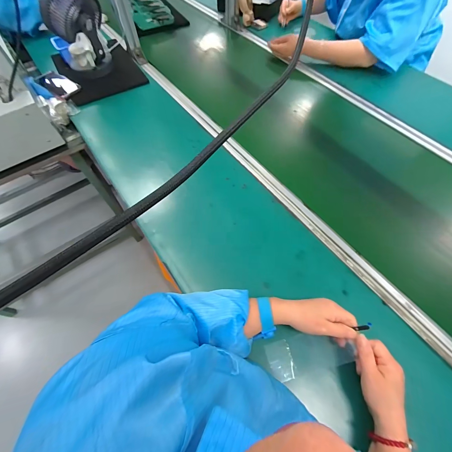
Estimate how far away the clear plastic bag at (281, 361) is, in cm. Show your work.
Opposite edges: (274, 341), (286, 382)
Actual size ≈ 7.4 cm
Size in the image = √((286 − 274)² + (382 − 341)²) = 43 px
Focal length ≈ 240 px
Distance = focal length × actual size ÷ size in the image = 240 × 7.4 ÷ 43 = 41.3 cm
